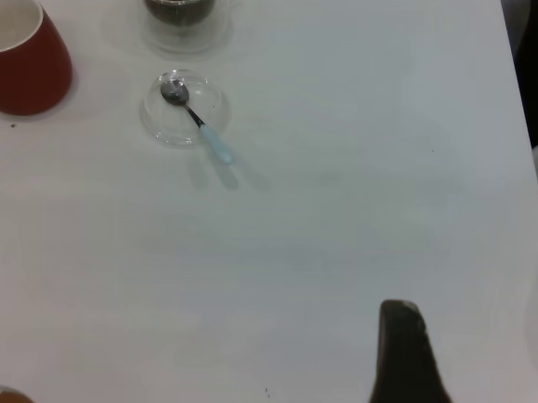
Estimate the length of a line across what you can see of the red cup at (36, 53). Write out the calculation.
Physical span ≈ 10.3 cm
Endpoints: (36, 1), (36, 113)
Apparent span = 113 - 1 = 112 px
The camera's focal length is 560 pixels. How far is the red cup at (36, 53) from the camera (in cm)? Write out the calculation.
Distance = focal length * physical span / apparent span = 560 * 10.3 / 112 = 51.5 cm
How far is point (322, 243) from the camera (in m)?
0.510
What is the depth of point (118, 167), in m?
0.539
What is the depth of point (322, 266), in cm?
49.9
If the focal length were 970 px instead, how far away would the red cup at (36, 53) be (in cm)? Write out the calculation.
Distance = focal length * physical span / apparent span = 970 * 10.3 / 112 = 89.2 cm
